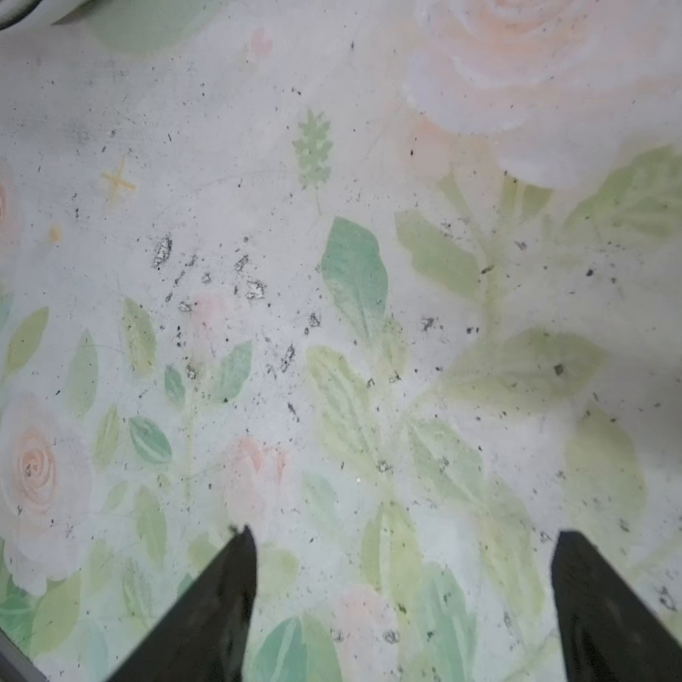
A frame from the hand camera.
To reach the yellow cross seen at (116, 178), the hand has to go left.
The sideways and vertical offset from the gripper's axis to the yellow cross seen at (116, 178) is 16.9 cm to the left and 2.4 cm up.
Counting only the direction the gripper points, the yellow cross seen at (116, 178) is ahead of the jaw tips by 21.4 cm.
